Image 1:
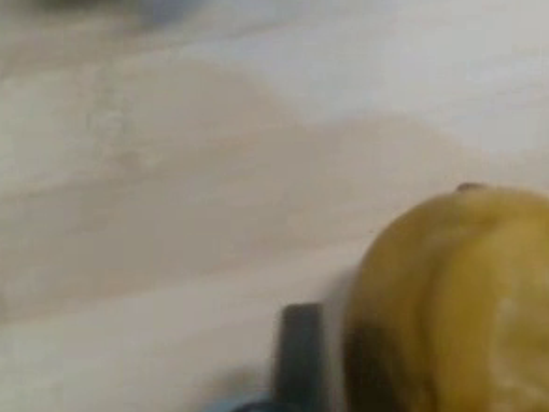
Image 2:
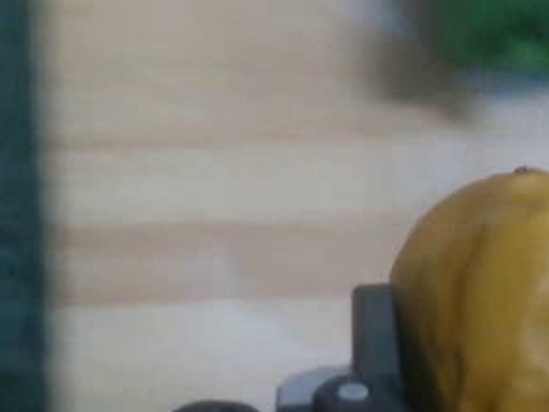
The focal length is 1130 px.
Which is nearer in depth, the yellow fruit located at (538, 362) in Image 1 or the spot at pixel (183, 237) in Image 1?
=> The yellow fruit located at (538, 362) in Image 1
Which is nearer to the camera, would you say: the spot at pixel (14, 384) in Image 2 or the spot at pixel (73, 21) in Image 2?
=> The spot at pixel (14, 384) in Image 2
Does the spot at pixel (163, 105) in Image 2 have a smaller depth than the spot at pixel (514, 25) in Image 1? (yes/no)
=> No
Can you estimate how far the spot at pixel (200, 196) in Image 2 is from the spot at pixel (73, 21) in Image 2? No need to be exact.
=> 7 cm
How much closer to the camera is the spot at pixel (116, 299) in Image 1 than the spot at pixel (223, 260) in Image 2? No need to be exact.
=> 12 cm
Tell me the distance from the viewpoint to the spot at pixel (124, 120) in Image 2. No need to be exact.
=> 35 cm
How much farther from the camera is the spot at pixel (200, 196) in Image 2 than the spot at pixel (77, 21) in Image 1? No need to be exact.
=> 11 cm
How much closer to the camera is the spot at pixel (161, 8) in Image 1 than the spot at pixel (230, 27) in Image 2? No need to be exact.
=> 12 cm
